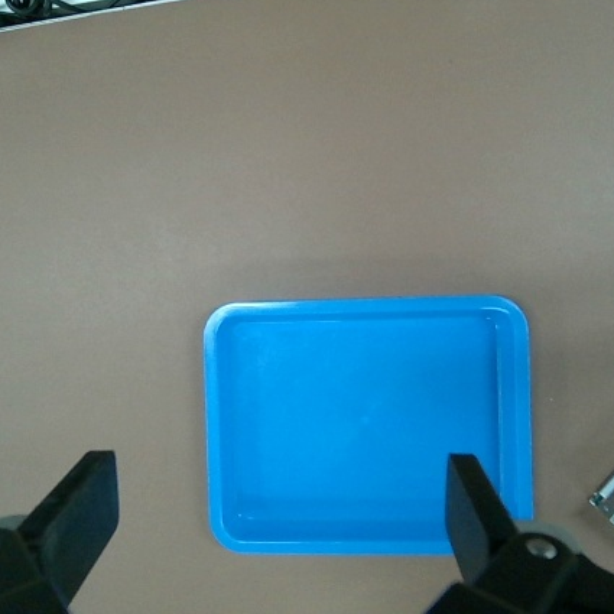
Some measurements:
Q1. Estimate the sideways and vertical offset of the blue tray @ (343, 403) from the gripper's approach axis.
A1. right 38 mm, down 116 mm

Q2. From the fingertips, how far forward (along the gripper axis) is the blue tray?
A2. 431 mm

